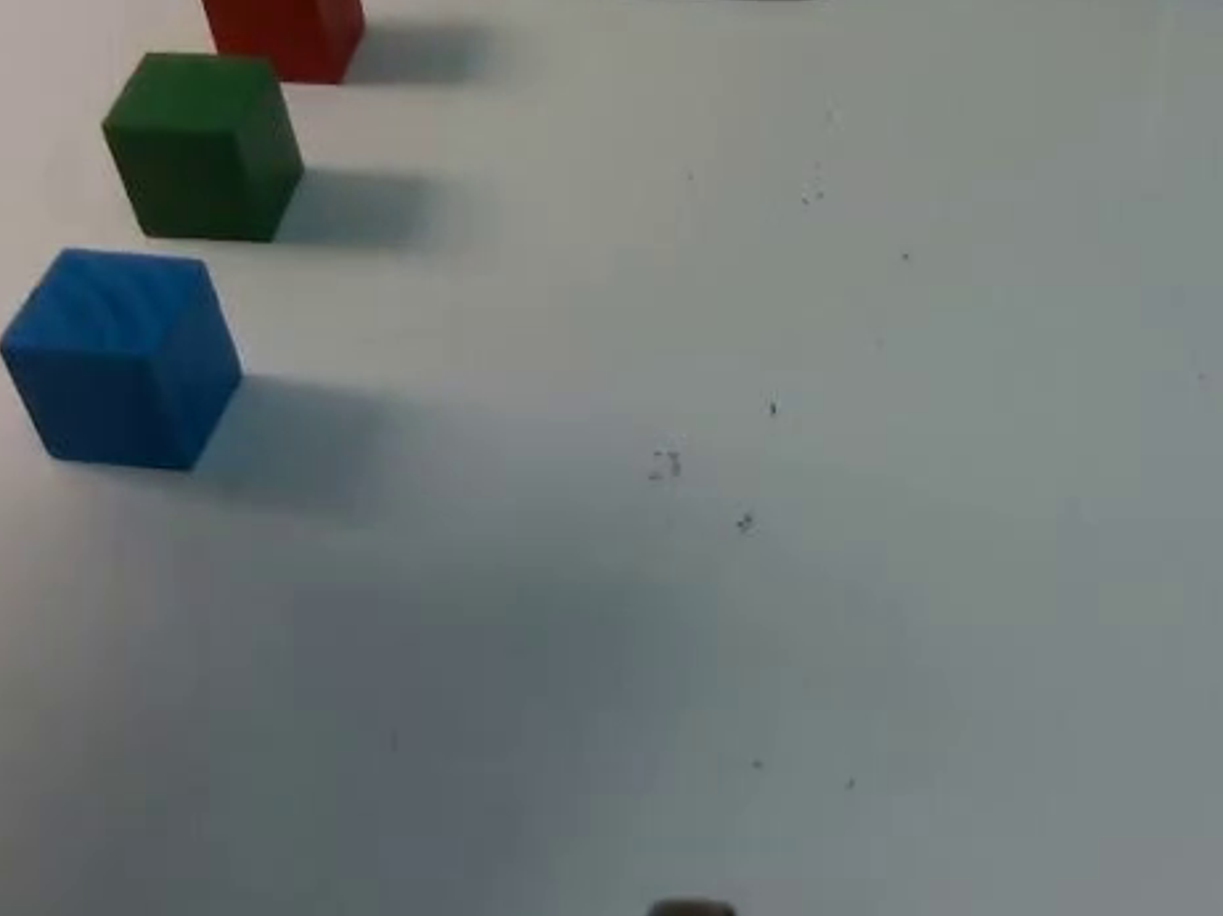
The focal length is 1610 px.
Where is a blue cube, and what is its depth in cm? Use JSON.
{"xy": [117, 348], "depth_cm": 50.2}
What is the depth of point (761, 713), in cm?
47.3
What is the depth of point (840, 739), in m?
0.466
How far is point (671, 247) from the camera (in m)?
0.615
